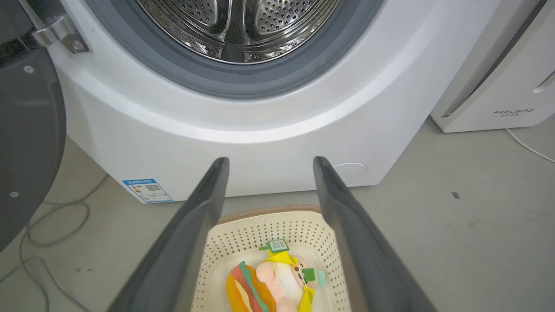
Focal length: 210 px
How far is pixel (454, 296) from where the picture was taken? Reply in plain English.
Pixel (454, 296) sits about 40.7 cm away.
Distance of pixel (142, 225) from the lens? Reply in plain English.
The depth is 52.8 cm.
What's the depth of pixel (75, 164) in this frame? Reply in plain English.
The depth is 65.4 cm.
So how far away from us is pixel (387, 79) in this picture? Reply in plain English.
Estimated at 30.6 cm.
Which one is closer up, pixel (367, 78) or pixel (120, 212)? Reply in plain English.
Pixel (367, 78), it seems.
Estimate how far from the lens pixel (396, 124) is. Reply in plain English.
About 37.2 cm from the camera.
